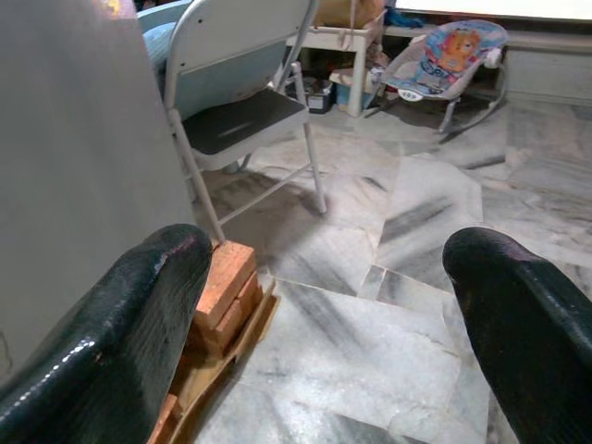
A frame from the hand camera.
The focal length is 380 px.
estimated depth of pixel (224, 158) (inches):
34.1
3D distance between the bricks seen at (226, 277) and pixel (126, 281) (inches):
30.4
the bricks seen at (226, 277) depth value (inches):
32.3
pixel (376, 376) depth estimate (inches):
33.3
